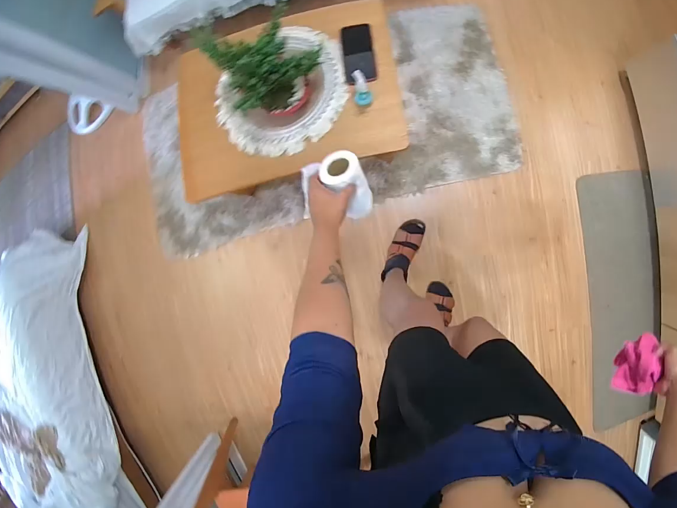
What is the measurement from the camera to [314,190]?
60.0 centimetres

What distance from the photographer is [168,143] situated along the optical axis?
49.88 inches

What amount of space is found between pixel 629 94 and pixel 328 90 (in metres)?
1.117

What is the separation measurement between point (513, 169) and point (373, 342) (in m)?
0.779

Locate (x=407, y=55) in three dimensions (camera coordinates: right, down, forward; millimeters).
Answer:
(201, -702, 1124)

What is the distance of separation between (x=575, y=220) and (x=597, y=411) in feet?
2.777

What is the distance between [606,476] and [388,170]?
1090 millimetres

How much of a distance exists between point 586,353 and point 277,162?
1299mm

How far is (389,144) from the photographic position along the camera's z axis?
0.811 meters

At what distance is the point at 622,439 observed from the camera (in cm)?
111.1

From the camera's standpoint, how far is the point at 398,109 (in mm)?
807

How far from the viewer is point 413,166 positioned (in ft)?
3.781

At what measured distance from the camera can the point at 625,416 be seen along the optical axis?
3.665ft

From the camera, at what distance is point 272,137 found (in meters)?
0.848

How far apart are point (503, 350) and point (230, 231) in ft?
3.249

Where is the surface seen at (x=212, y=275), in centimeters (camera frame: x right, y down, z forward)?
(-48.2, 7.4, 131.9)

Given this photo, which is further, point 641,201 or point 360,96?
point 641,201

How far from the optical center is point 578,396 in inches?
45.42

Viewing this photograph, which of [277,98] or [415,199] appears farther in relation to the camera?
[415,199]

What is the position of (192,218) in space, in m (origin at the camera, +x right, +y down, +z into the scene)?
(-0.553, -0.137, 1.279)
